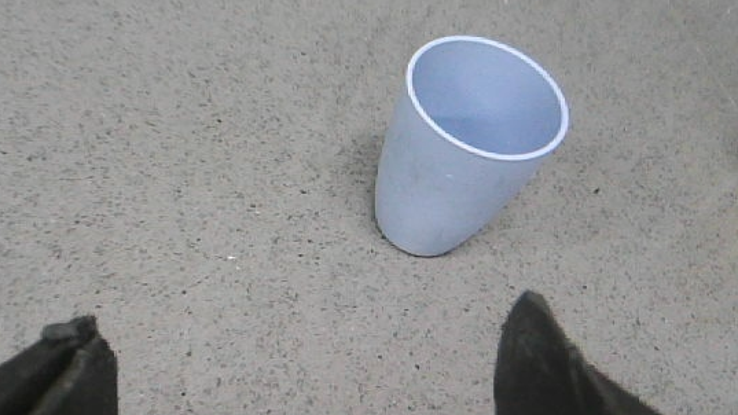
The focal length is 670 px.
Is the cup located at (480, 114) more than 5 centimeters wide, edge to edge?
Yes.

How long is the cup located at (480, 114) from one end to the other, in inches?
4.6

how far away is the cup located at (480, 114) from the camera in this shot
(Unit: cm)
36.4

